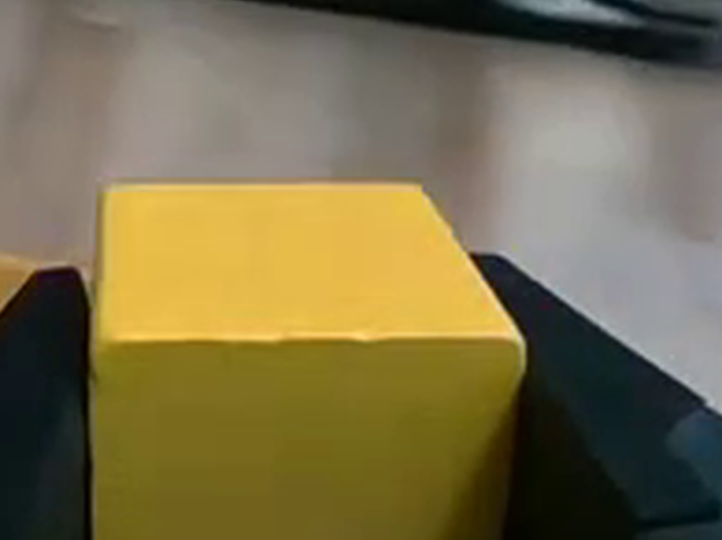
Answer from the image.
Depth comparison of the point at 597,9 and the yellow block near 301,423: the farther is the point at 597,9.
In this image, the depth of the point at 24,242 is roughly 51 centimetres.
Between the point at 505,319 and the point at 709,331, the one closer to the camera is the point at 505,319.
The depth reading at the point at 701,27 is 61 centimetres.
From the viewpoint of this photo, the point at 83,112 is 55 centimetres away.
